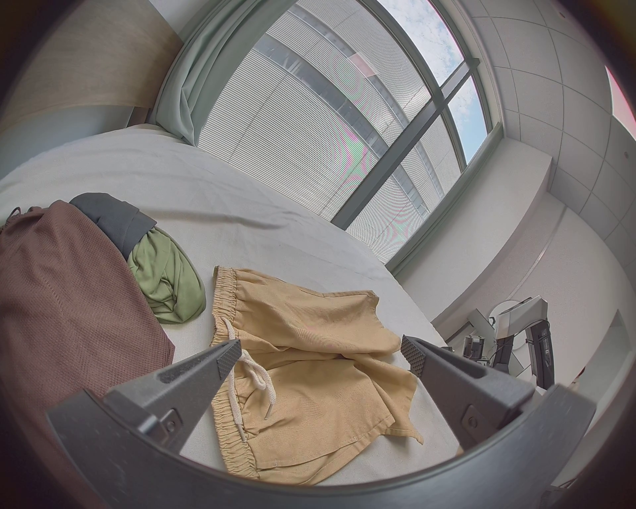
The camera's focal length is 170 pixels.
How far back from the lens is pixel (179, 132)?
A) 0.333 metres
B) 0.183 metres
C) 0.605 metres
C)

Give me the range from the camera to pixel (321, 133).
A) 1.037 metres
B) 0.520 metres
A)

Looking at this photo, what's the depth of pixel (167, 309)?
A) 0.110 metres
B) 0.164 metres
B)

From this vantage point, how far off is pixel (235, 221)?
A) 0.439 metres
B) 0.067 metres
C) 0.235 metres
D) 0.126 metres
A)

What's the z-distance of pixel (374, 246) from the camera?
A) 1.837 metres
B) 3.614 metres
A)

Looking at this photo, what's the depth of pixel (298, 231)?
A) 1.546 metres
B) 0.715 metres
B)

Not the pixel distance, the real one: how far is pixel (237, 217) from pixel (235, 221)?
A) 0.006 metres
B) 0.016 metres
C) 0.027 metres
D) 0.010 metres
C)

Let me know the depth of pixel (237, 217).
A) 0.460 metres
B) 0.230 metres
A)

